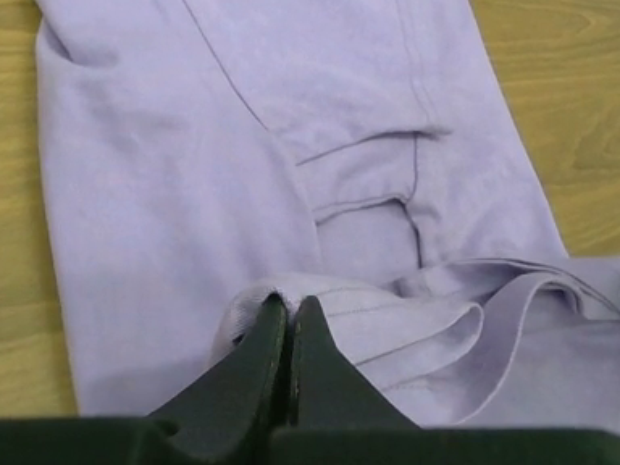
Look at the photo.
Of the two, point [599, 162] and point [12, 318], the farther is point [599, 162].
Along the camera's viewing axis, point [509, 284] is 269 mm out.
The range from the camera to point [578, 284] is 269 mm.
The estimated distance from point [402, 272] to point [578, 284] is 76 mm.
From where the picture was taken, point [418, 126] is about 315 mm away.
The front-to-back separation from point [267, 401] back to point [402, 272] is 190 mm.
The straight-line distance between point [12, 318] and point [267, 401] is 147 mm.
